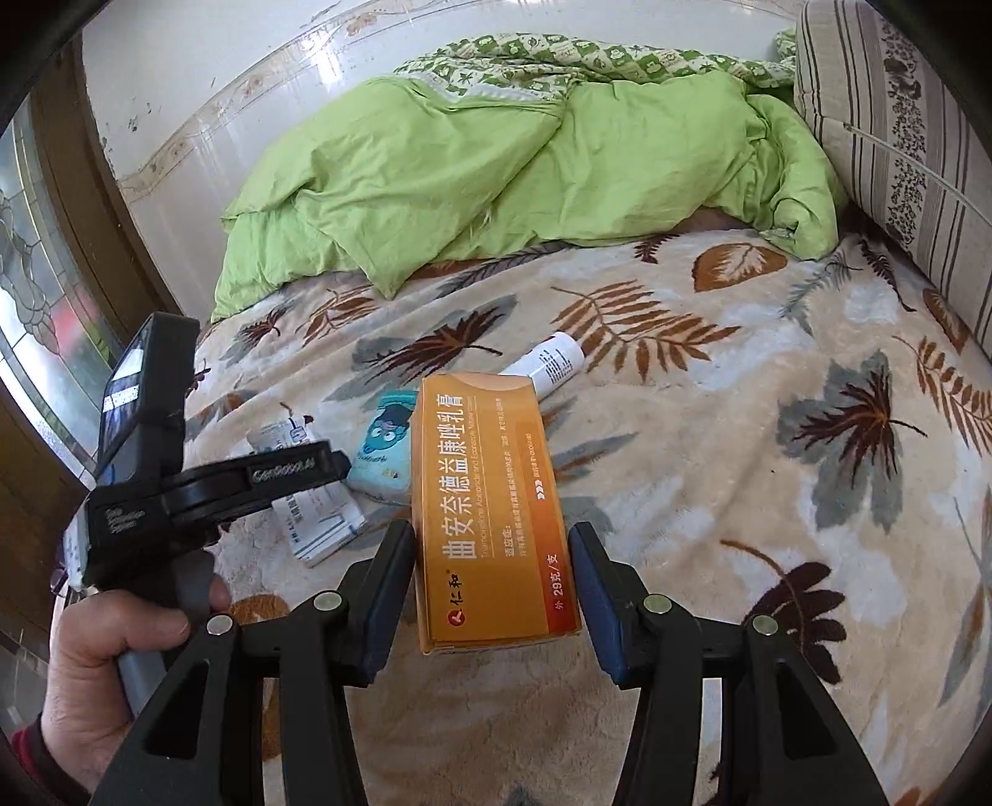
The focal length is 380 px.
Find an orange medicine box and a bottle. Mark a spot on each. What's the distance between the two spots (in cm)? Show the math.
Orange medicine box: at (490, 509), depth ≈ 11.7 cm
Bottle: at (552, 363), depth ≈ 23.2 cm
Offset in the image plane ≈ 7.6 cm
Depth offset = 23.2 - 11.7 = 11.5 cm
Total distance = √(offset in the image plane² + depth offset²) = √(7.6² + 11.5²) = 13.8 cm
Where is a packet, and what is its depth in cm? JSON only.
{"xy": [382, 447], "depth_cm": 22.6}
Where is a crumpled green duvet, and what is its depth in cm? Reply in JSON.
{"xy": [527, 168], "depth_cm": 40.7}
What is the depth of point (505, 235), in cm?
44.6
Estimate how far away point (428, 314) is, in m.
0.373
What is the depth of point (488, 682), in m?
0.135
